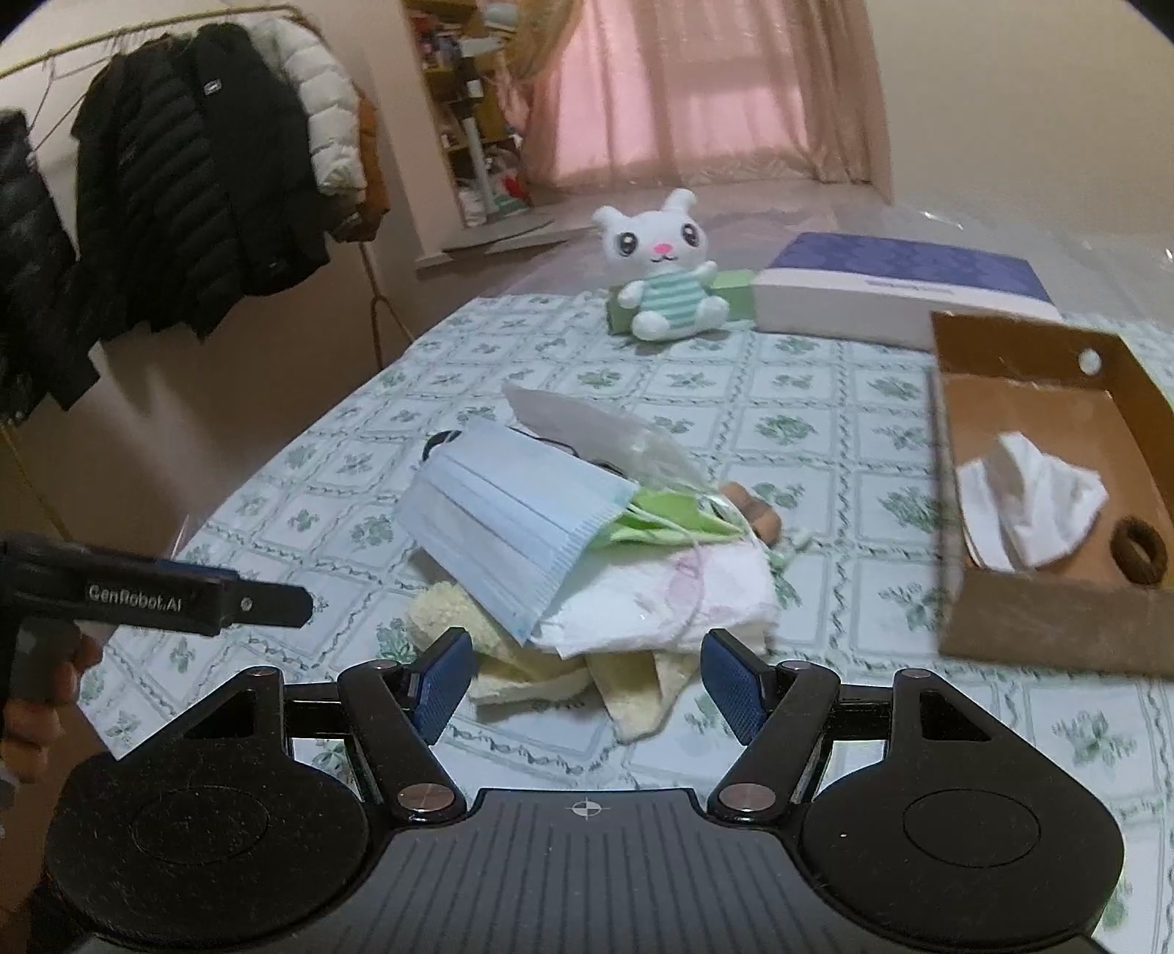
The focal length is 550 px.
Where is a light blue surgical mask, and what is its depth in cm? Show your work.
Pixel: (503, 508)
Opposite edges: (455, 578), (553, 447)
Apparent span = √((553 - 455)² + (578 - 447)²) = 164 px
Real span ≈ 9.0 cm
Distance = focal length · real span / apparent span = 550 · 9.0 / 164 = 30.2 cm
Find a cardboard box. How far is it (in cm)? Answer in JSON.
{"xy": [1004, 372], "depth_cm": 39.4}
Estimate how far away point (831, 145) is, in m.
1.47
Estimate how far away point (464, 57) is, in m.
1.26
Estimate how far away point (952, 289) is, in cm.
45.1
